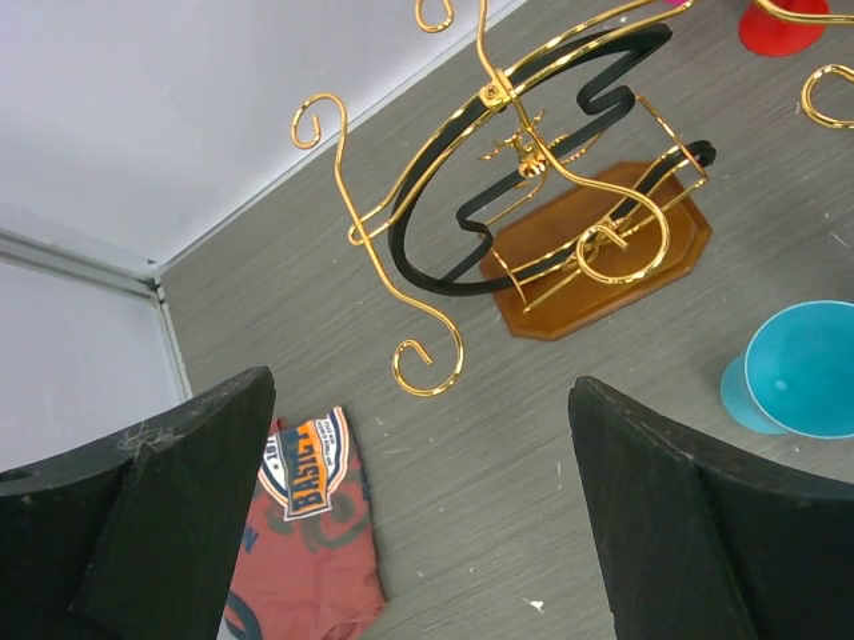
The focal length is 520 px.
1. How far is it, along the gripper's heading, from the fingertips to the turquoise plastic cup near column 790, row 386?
Approx. 13.9 centimeters.
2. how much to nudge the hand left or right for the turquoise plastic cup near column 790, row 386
Right: 28.8 centimeters.
